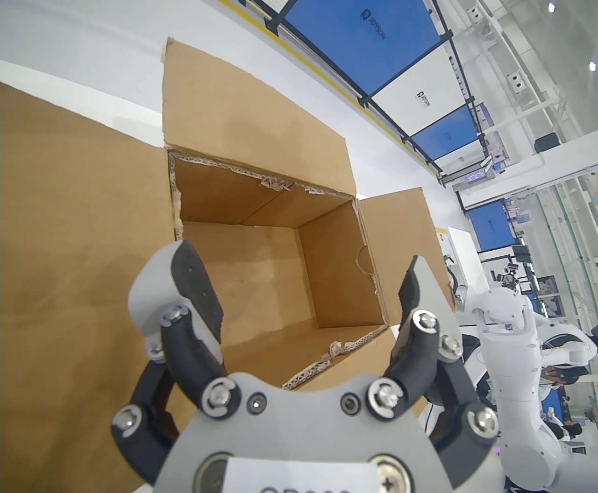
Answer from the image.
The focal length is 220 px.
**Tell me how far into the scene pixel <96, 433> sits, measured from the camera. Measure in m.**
The depth is 0.102 m.

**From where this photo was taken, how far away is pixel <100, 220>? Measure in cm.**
About 12.7 cm.

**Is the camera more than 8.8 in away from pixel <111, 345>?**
nope

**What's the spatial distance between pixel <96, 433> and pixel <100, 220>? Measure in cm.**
That's roughly 11.5 cm.

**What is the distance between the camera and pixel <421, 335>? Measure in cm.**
It's about 7.7 cm away.

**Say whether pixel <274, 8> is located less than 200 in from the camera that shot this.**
yep

